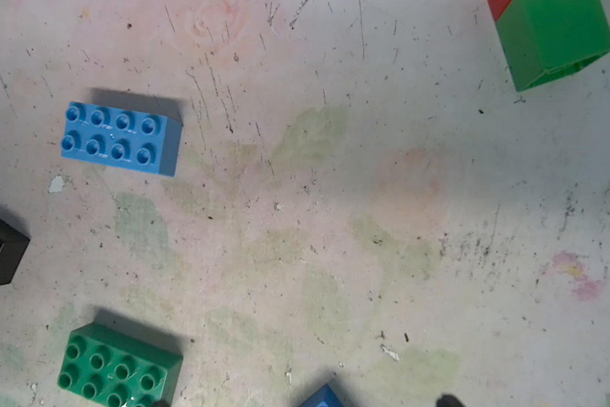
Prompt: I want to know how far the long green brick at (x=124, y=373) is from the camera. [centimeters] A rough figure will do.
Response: Looks like 22 centimeters.

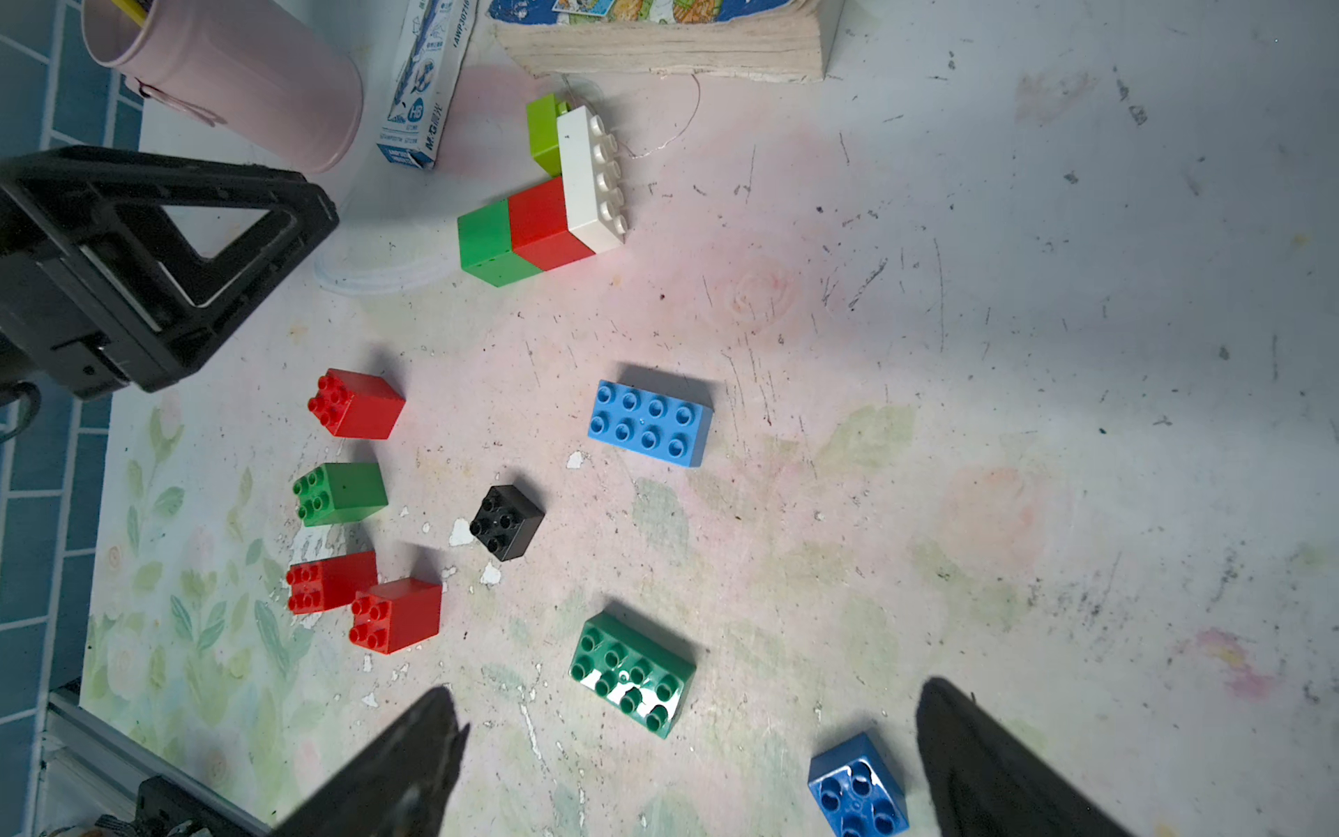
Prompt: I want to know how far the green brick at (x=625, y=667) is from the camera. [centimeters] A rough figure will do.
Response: Looks like 26 centimeters.

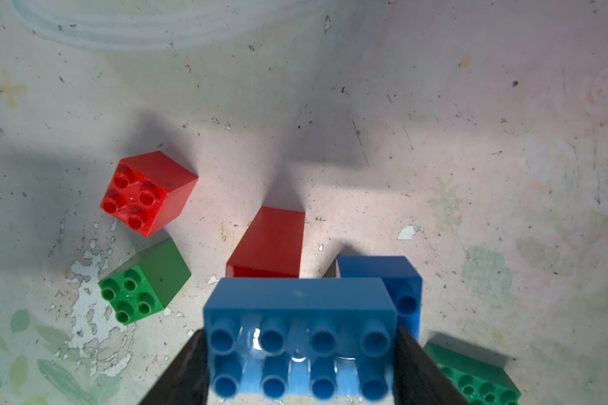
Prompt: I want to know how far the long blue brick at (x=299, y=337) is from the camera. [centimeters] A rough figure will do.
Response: Looks like 8 centimeters.

